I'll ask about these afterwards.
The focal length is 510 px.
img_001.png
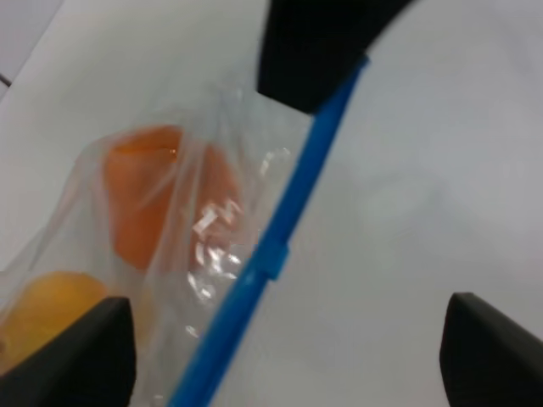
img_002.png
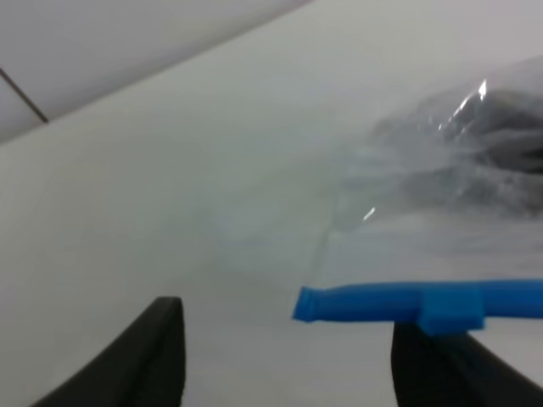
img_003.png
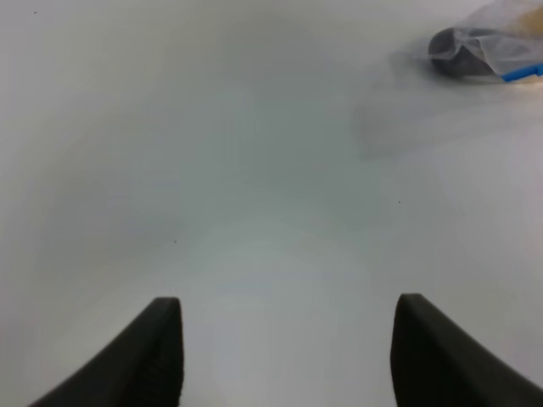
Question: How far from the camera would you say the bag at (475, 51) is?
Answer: 50.2 cm

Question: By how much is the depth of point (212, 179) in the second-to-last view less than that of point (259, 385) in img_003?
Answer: 9.1 cm

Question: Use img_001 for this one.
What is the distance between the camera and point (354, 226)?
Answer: 24.6 cm

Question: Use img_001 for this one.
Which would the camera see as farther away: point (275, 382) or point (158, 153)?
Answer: point (158, 153)

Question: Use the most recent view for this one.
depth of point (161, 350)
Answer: 10.4 cm

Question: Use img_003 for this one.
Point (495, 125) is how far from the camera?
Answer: 48.3 cm

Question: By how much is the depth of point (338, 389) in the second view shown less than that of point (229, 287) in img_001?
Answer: 7.5 cm

